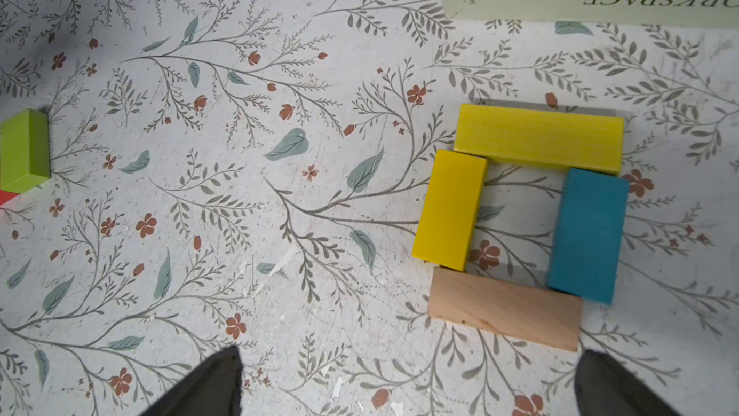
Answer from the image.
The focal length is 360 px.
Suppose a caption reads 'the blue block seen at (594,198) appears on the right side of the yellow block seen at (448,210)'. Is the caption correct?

Yes

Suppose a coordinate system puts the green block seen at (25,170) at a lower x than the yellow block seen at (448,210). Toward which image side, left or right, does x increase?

Right

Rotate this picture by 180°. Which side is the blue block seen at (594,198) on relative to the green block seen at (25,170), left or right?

Left

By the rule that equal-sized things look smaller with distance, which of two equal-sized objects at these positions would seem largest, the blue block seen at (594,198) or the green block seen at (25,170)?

The blue block

